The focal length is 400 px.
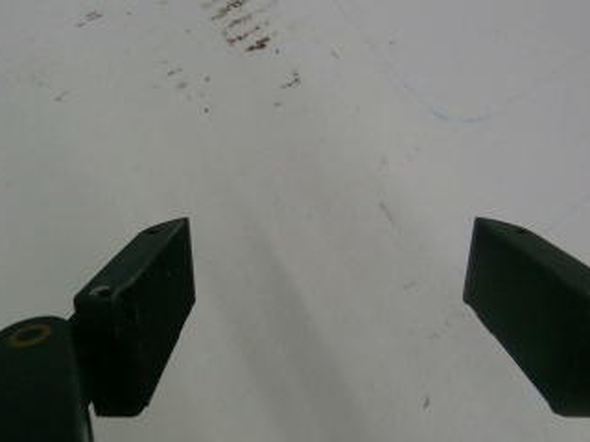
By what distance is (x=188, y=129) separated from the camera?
22.4 centimetres

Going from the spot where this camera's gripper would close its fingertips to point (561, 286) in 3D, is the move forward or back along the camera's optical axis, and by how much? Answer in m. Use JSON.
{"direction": "back", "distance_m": 0.041}

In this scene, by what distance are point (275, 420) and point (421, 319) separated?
0.283 ft

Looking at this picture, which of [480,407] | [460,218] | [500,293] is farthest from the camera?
[460,218]

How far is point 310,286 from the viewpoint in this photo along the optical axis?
0.667 feet

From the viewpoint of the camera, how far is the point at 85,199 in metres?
0.21

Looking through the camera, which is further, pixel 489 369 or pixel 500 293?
pixel 489 369

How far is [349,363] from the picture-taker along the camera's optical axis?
19.3cm

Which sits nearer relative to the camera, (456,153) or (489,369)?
(489,369)

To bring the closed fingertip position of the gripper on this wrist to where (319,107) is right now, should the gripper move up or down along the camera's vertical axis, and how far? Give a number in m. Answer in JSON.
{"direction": "up", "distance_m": 0.073}

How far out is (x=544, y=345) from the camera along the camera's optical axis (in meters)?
0.08

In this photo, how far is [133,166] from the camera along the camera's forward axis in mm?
215

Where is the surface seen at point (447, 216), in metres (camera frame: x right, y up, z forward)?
(0.084, 0.003, 0.221)

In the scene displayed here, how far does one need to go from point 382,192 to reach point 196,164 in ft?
0.34

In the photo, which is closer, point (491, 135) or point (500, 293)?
point (500, 293)

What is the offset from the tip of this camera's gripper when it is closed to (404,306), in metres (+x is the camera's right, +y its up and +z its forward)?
(0.048, -0.037, 0.092)

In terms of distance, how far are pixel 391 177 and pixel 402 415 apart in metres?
0.12

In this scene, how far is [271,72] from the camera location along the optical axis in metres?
0.24

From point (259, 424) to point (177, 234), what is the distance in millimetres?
129

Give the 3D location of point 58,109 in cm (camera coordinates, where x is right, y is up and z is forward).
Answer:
(-13.2, 6.2, 22.2)

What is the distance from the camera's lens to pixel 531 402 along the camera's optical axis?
0.20 m

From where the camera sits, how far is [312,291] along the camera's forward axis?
20.3 centimetres

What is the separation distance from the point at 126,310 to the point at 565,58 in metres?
0.31

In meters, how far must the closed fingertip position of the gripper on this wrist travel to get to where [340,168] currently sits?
0.12

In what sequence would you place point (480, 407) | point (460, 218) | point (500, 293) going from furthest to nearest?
point (460, 218), point (480, 407), point (500, 293)

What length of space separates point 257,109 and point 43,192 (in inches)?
4.83

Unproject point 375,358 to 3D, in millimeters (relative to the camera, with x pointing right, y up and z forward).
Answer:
(39, -67, 195)
